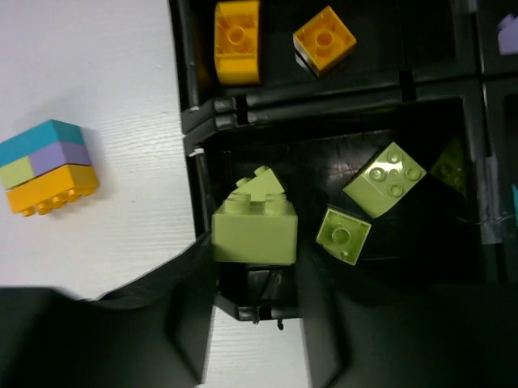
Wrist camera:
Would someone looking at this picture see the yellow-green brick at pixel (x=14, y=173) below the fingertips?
No
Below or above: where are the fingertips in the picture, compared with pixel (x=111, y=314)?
Above
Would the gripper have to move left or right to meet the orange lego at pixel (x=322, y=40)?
Right
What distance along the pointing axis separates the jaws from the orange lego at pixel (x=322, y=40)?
145 millimetres
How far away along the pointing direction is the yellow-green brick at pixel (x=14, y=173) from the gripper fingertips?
99 millimetres
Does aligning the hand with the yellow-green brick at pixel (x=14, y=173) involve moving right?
No
